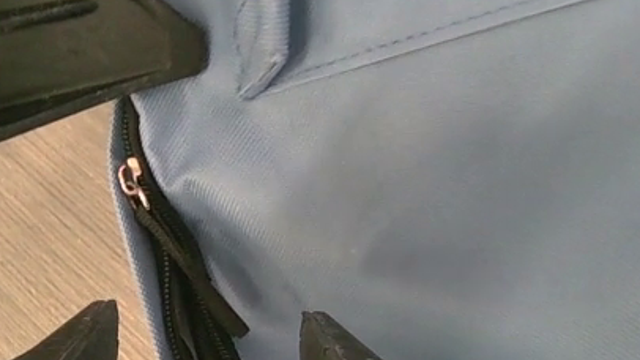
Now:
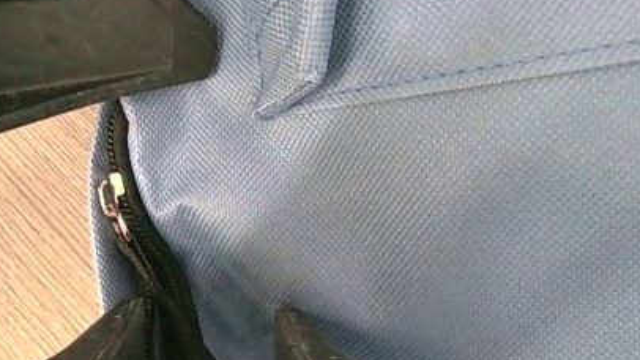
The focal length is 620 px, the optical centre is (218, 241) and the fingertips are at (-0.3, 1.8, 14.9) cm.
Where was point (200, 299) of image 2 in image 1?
[211, 256]
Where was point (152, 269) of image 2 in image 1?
[171, 233]
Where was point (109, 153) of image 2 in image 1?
[125, 142]
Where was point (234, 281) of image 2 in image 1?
[237, 239]
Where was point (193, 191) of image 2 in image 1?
[195, 167]
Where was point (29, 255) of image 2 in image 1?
[64, 250]
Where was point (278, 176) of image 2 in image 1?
[260, 141]
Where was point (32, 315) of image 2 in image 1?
[71, 303]
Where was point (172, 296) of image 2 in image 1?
[187, 257]
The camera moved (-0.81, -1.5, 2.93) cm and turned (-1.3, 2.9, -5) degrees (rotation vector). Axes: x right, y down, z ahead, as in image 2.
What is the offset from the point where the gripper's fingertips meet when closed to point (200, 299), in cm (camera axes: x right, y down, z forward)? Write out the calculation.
In image 1: (211, 256)
Lens distortion: small
Corrected for the turn = (211, 256) rotated by (1.3, -2.9, 5) degrees = (179, 240)
Shift in y = 240 - 299 = -59 px
Pixels from centre = 240 - 241 = -1 px
Depth = (focal length * move down - pixels from centre * move ahead) / shift = (620 * (-1.5) - (-1) * 2.93) / (-59) = (-930 - (-2.93)) / (-59) = -927.07 / (-59) = 15.7 cm
Right of the camera = (x - centre x) * depth / focal length = (200 - 218) * 15.7 / 620 = -0.5 cm
Down from the camera = (y - centre y) * depth / focal length = (299 - 241) * 15.7 / 620 = 1.5 cm
Offset = (right, down, depth) - fingertips = (-0.5, 1.5, 15.7) - (-0.3, 1.8, 14.9) = (-0.2, -0.3, 0.8) cm
Is that point where the fingertips would close? maybe
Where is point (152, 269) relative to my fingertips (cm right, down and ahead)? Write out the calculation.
In image 1: (171, 233)
Lens distortion: small
Corrected for the turn = (171, 233) rotated by (1.3, -2.9, 5) degrees = (141, 213)
Shift in y = 213 - 269 = -56 px
Pixels from centre = 213 - 241 = -28 px
Depth = (focal length * move down - pixels from centre * move ahead) / shift = (620 * (-1.5) - (-28) * 2.93) / (-56) = (-930 - (-82.04)) / (-56) = -847.96 / (-56) = 15.1 cm
Right of the camera = (x - centre x) * depth / focal length = (152 - 218) * 15.1 / 620 = -1.6 cm
Down from the camera = (y - centre y) * depth / focal length = (269 - 241) * 15.1 / 620 = 0.7 cm
Offset = (right, down, depth) - fingertips = (-1.6, 0.7, 15.1) - (-0.3, 1.8, 14.9) = (-1.3, -1.1, 0.2) cm
Is that point where the fingertips would close? maybe
